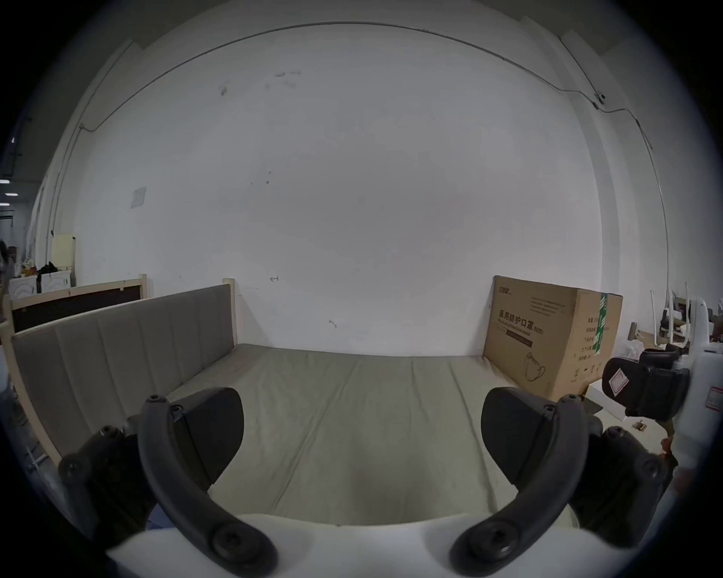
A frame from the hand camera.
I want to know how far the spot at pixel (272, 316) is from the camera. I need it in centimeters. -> 112.4
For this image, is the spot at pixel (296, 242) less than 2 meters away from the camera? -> yes
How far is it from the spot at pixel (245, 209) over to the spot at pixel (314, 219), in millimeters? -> 415
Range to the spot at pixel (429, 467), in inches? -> 16.0
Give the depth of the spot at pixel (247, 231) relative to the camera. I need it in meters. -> 1.061
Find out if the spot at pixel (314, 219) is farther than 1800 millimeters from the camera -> no
